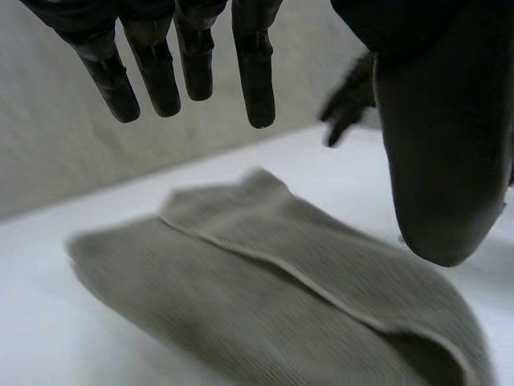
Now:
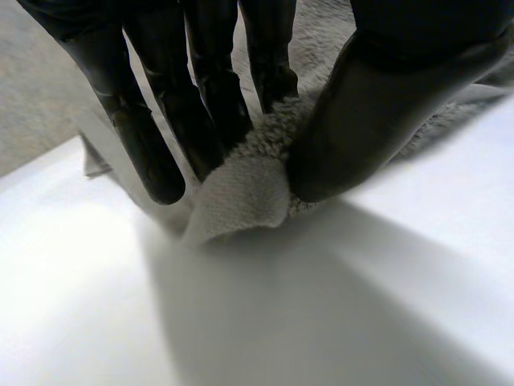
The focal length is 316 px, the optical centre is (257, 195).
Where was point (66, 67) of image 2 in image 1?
out of view
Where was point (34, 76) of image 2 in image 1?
out of view
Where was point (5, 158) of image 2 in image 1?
out of view
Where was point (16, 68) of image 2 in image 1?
out of view
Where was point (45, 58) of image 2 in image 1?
out of view
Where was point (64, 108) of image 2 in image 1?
out of view
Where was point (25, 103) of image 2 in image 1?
out of view
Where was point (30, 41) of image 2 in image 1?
out of view
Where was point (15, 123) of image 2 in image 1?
out of view
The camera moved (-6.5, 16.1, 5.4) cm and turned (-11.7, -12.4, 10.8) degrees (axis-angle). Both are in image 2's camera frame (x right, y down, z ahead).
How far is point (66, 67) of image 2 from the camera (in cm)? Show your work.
In image 1: out of view, so can't triangulate
Depth: about 54.4 cm
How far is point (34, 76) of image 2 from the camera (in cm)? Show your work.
In image 1: out of view, so can't triangulate
Depth: about 52.8 cm
